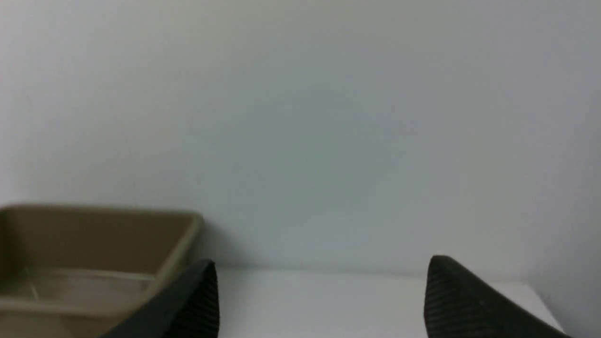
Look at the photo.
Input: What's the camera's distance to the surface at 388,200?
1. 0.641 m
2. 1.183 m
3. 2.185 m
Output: 1.
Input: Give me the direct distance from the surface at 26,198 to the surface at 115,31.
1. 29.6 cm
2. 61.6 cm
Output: 1.
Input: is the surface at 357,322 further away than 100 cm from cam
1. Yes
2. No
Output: 2.
